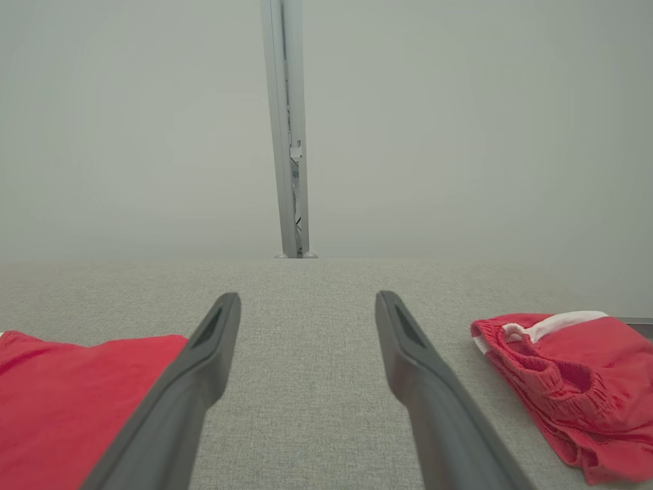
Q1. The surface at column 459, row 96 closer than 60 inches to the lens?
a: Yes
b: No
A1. a

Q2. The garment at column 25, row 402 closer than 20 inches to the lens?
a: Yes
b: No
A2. a

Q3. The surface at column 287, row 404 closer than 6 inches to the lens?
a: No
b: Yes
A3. a

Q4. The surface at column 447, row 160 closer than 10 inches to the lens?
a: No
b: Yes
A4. a

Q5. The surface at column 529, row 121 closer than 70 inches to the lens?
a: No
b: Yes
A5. b

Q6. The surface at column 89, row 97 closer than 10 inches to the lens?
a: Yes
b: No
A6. b

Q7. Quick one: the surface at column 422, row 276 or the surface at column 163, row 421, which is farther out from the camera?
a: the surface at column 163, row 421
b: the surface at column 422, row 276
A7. b

